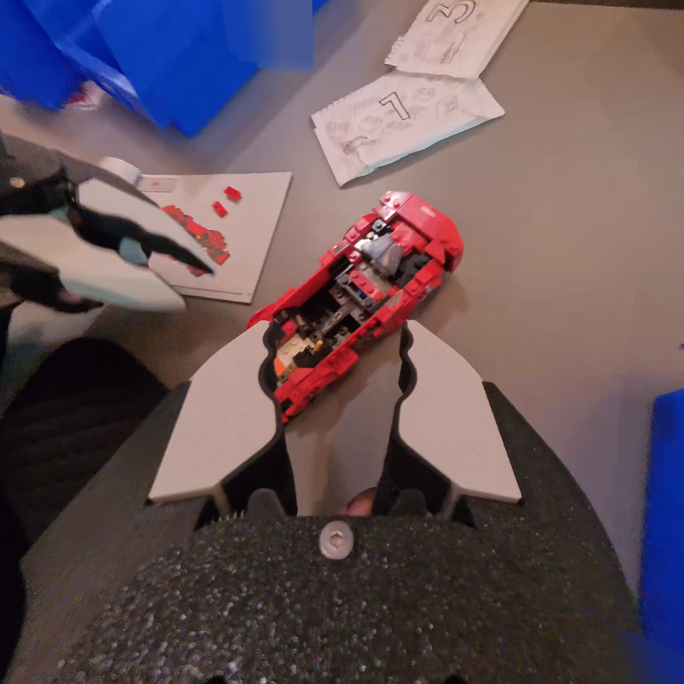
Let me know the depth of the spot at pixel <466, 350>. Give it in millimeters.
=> 178 mm
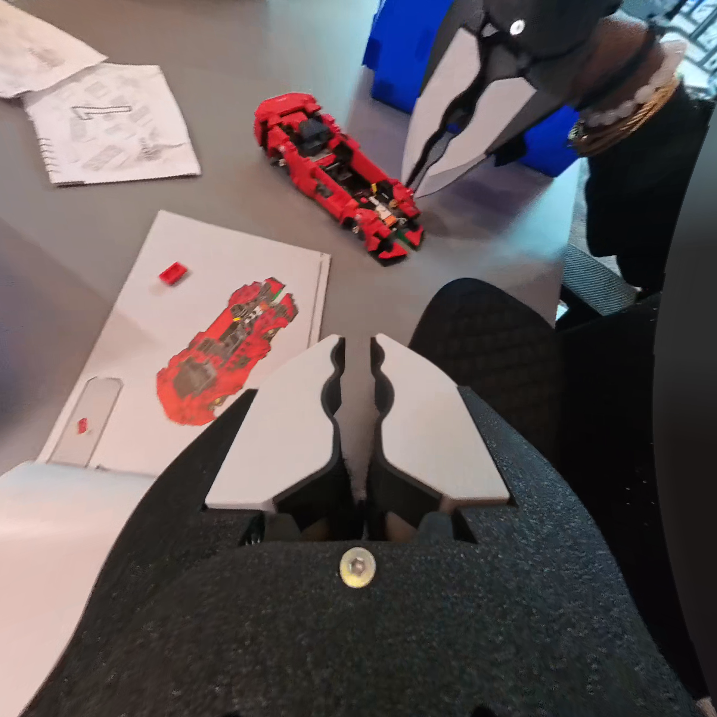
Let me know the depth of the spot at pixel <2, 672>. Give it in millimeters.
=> 118 mm
